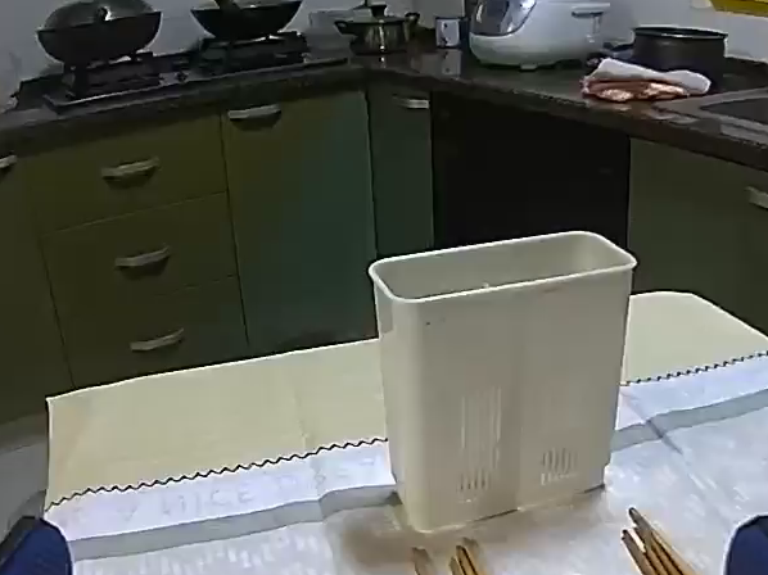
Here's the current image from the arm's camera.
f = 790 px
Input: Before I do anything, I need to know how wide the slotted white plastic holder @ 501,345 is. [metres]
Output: approx. 0.139 m
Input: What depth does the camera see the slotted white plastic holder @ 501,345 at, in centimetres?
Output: approx. 41.8 cm
